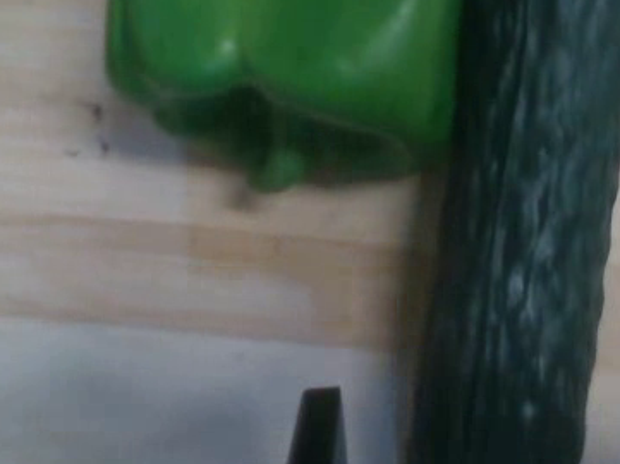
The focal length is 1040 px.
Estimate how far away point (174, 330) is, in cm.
23.0
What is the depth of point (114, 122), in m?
0.234
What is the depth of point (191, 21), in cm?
18.9
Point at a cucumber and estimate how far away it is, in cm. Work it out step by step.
Pixel: (543, 222)
Edge pixels: (447, 179), (614, 205)
Apparent span = √((614 − 447)² + (205 − 179)²) = 169 px
True span ≈ 3.2 cm
Depth = focal length × true span ÷ apparent span = 1040 × 3.2 ÷ 169 = 19.7 cm
